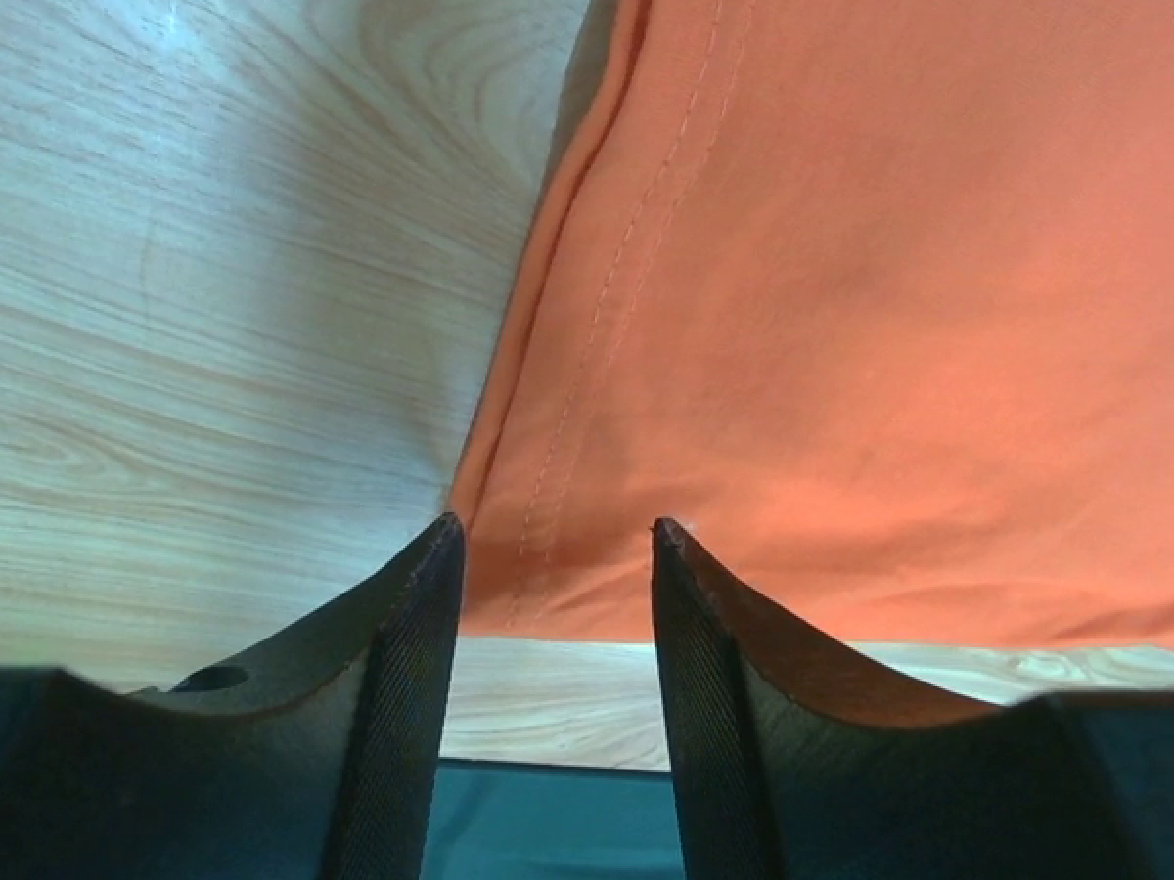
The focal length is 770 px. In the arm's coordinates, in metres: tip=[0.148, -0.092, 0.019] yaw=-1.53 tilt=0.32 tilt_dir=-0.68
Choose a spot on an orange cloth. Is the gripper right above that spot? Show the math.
Orange cloth: pixel (842, 311)
Going straight down, the gripper lands at: (543, 497)
Error right in the image ≈ 0.060 m
Error up in the image ≈ 0.037 m
Image right, in the arm's axes = (cos(yaw), sin(yaw)) = (cos(-1.53), sin(-1.53)) = (0.041, -0.999)
Image up, in the arm's axes = (-sin(yaw), cos(yaw)) = (0.999, 0.041)
Move = error right · image right + error up · image up = 0.060 · (0.041, -0.999) + 0.037 · (0.999, 0.041) = (0.039, -0.058) m
Target = tip + move = (0.148, -0.092) + (0.039, -0.058) = (0.187, -0.150) m
Length of the move = √(0.039² + (-0.058)²) = 0.070 m
Lined up (within 0.02 m)? 0.070 ≥ 0.02, so no
